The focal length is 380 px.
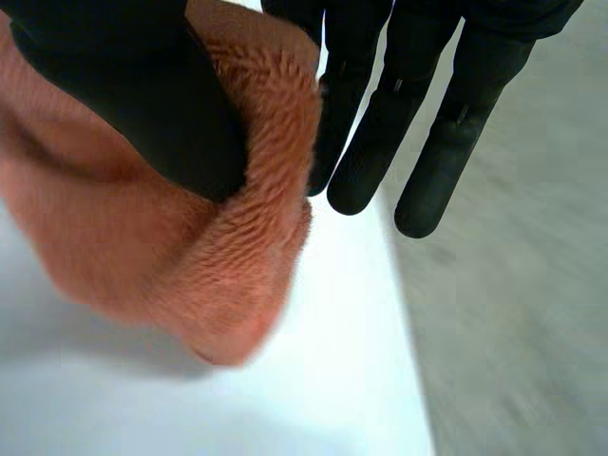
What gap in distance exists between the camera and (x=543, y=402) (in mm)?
428

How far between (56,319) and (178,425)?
3.72 inches

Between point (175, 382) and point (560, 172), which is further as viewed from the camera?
point (560, 172)

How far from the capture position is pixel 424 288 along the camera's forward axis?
1.714ft

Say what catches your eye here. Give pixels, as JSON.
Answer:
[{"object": "towel", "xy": [191, 257]}]

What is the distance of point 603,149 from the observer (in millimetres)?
411

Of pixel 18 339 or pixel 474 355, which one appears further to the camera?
pixel 474 355

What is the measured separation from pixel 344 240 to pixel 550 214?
0.804 feet

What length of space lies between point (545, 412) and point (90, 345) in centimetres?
47.9

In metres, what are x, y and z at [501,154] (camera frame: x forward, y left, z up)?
(0.478, -0.258, 0.091)

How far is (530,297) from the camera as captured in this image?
443mm

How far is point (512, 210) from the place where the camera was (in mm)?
464

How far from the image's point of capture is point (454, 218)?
1.663ft

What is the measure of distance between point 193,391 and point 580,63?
0.529 metres

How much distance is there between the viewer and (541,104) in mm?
454

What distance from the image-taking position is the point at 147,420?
8.43 inches

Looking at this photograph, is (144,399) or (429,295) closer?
(144,399)

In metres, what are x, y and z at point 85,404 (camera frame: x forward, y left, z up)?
(0.196, 0.114, -0.095)
